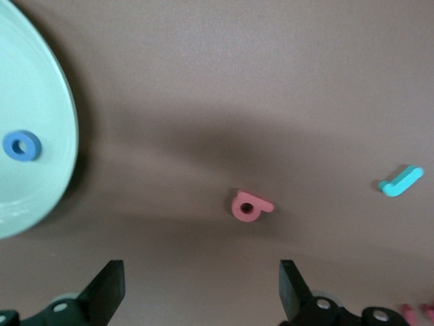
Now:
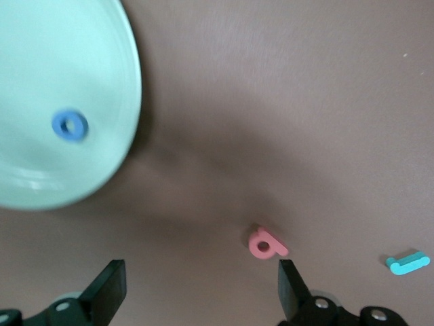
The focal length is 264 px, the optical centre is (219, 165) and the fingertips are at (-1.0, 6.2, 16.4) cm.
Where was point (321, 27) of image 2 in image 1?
out of view
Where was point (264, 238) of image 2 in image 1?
[246, 200]
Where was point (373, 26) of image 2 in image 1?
out of view
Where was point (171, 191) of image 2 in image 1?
[140, 183]
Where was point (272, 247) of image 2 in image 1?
[256, 207]
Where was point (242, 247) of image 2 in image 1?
[225, 215]
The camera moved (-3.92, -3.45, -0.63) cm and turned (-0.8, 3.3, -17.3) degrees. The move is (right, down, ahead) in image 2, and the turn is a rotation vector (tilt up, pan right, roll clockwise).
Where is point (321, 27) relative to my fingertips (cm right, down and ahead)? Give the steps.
Match in image 1: out of view, so can't triangulate
Estimated depth ~ 18.4 cm
Right of the camera ~ 7.2 cm
Down from the camera ~ -9.8 cm
From the fingertips = (right, down, depth) - fingertips = (7.2, -9.8, 18.4) - (-1.0, 6.2, 16.4) = (8.2, -16.0, 2.0) cm
Between the fingers? no
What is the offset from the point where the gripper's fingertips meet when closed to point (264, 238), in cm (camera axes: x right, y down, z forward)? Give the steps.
Match in image 1: (246, 200)
Lens distortion: small
Corrected for the turn = (246, 200) rotated by (0.8, -3.3, 17.3) degrees = (220, 200)
Parallax in x = 220 - 264 = -44 px
Pixels from centre = 220 - 219 = 1 px
Depth = (focal length * move right - pixels from centre * move ahead) / parallax = (264 * (-3.92) - 1 * (-0.63)) / (-44) = (-1034.88 - (-0.63)) / (-44) = -1034.25 / (-44) = 23.5 cm
Right of the camera = (x - centre x) * depth / focal length = (264 - 219) * 23.5 / 264 = 4.0 cm
Down from the camera = (y - centre y) * depth / focal length = (238 - 165) * 23.5 / 264 = 6.5 cm
From the fingertips = (right, down, depth) - fingertips = (4.0, 6.5, 23.5) - (-1.0, 6.2, 16.4) = (5.0, 0.3, 7.1) cm
Between the fingers? no
